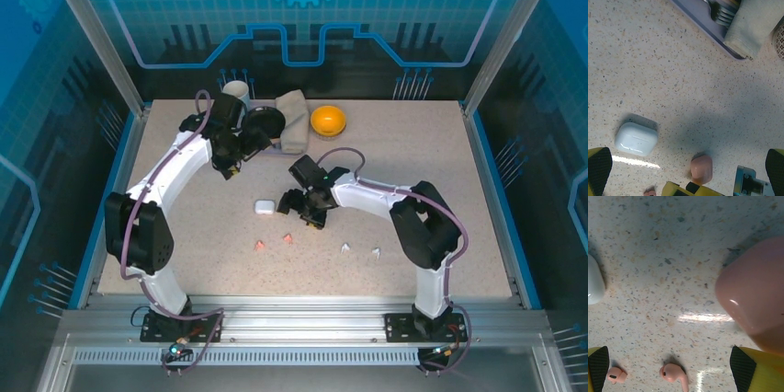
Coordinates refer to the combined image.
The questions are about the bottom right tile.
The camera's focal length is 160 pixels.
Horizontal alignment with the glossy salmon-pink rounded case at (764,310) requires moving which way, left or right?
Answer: right
